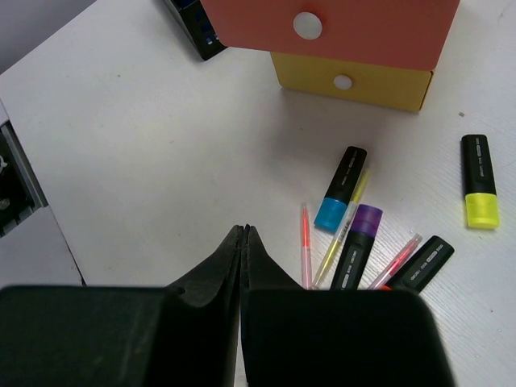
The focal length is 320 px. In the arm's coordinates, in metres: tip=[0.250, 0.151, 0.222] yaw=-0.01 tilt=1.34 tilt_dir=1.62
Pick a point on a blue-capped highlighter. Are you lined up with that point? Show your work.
Blue-capped highlighter: at (339, 193)
Going straight down, the gripper lands at: (299, 297)
Gap right in the picture ~ 0.053 m
Gap up in the picture ~ 0.108 m
Picture right, in the arm's axes = (cos(yaw), sin(yaw)) = (cos(-0.01), sin(-0.01)) = (1.000, -0.010)
Picture up, in the arm's axes = (-sin(yaw), cos(yaw)) = (0.010, 1.000)
Move = gap right * picture right + gap up * picture up = 0.053 * (1.000, -0.010) + 0.108 * (0.010, 1.000) = (0.054, 0.107) m
New position = tip + move = (0.250, 0.151) + (0.054, 0.107) = (0.304, 0.258) m
Length of the move = sqrt(0.054**2 + 0.107**2) = 0.120 m
Lined up (within 0.02 m)? 0.120 >= 0.02, so no
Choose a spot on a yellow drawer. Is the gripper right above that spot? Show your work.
Yellow drawer: at (376, 85)
Going straight down, the gripper lands at: (299, 297)
Gap right in the picture ~ 0.108 m
Gap up in the picture ~ 0.225 m
Picture right, in the arm's axes = (cos(yaw), sin(yaw)) = (cos(-0.01), sin(-0.01)) = (1.000, -0.010)
Picture up, in the arm's axes = (-sin(yaw), cos(yaw)) = (0.010, 1.000)
Move = gap right * picture right + gap up * picture up = 0.108 * (1.000, -0.010) + 0.225 * (0.010, 1.000) = (0.110, 0.224) m
New position = tip + move = (0.250, 0.151) + (0.110, 0.224) = (0.360, 0.375) m
Length of the move = sqrt(0.110**2 + 0.224**2) = 0.250 m
Lined up (within 0.02 m)? 0.250 >= 0.02, so no
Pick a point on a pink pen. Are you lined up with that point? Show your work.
Pink pen: at (305, 223)
Going straight down, the gripper lands at: (299, 297)
Gap right in the picture ~ 0.011 m
Gap up in the picture ~ 0.079 m
Picture right, in the arm's axes = (cos(yaw), sin(yaw)) = (cos(-0.01), sin(-0.01)) = (1.000, -0.010)
Picture up, in the arm's axes = (-sin(yaw), cos(yaw)) = (0.010, 1.000)
Move = gap right * picture right + gap up * picture up = 0.011 * (1.000, -0.010) + 0.079 * (0.010, 1.000) = (0.012, 0.079) m
New position = tip + move = (0.250, 0.151) + (0.012, 0.079) = (0.262, 0.230) m
Length of the move = sqrt(0.012**2 + 0.079**2) = 0.080 m
Lined up (within 0.02 m)? 0.080 >= 0.02, so no
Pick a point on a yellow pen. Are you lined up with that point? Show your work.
Yellow pen: at (341, 233)
Going straight down, the gripper lands at: (299, 297)
Gap right in the picture ~ 0.049 m
Gap up in the picture ~ 0.064 m
Picture right, in the arm's axes = (cos(yaw), sin(yaw)) = (cos(-0.01), sin(-0.01)) = (1.000, -0.010)
Picture up, in the arm's axes = (-sin(yaw), cos(yaw)) = (0.010, 1.000)
Move = gap right * picture right + gap up * picture up = 0.049 * (1.000, -0.010) + 0.064 * (0.010, 1.000) = (0.050, 0.064) m
New position = tip + move = (0.250, 0.151) + (0.050, 0.064) = (0.300, 0.215) m
Length of the move = sqrt(0.050**2 + 0.064**2) = 0.081 m
Lined up (within 0.02 m)? 0.081 >= 0.02, so no
